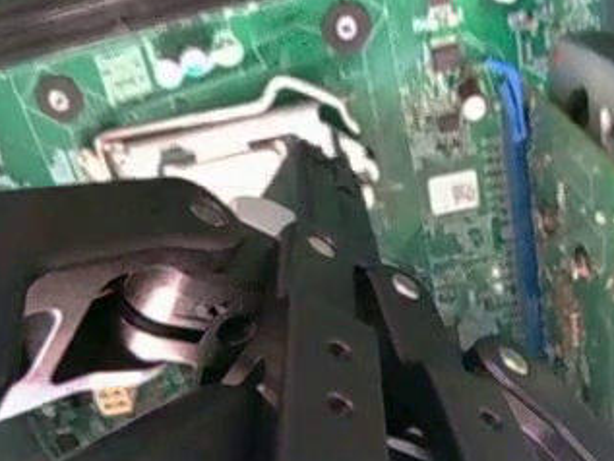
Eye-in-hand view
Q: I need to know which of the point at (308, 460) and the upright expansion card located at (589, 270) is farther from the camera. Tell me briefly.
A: The upright expansion card located at (589, 270), it's more distant.
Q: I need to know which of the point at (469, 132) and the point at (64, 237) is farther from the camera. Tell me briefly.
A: The point at (469, 132), it's more distant.
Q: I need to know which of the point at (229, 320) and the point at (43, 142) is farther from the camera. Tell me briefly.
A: The point at (43, 142), it's more distant.
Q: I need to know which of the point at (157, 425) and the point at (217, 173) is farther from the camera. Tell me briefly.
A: The point at (217, 173), it's more distant.
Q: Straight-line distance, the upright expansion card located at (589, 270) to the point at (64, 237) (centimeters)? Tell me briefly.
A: Looks like 11.5 cm.
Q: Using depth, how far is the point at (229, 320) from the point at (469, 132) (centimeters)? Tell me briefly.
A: Around 11.2 cm.
